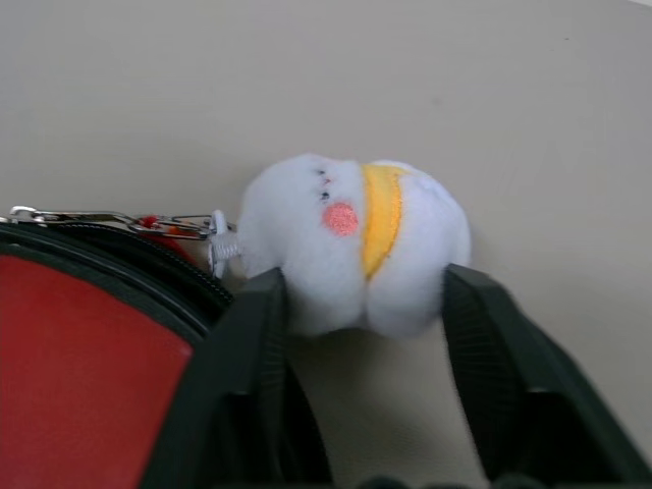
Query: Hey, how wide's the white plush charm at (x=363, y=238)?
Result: about 4.1 cm
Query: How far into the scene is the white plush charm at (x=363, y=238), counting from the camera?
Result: about 9.0 cm
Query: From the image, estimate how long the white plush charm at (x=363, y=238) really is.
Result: about 6.2 cm
